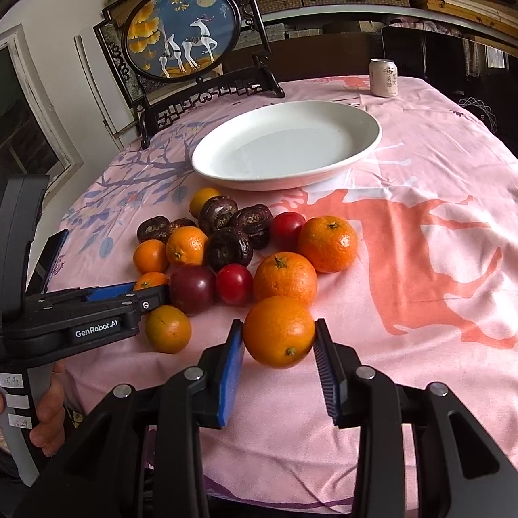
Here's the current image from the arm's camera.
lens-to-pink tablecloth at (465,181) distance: 8.5 inches
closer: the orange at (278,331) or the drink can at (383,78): the orange
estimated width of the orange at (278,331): 1.2 inches
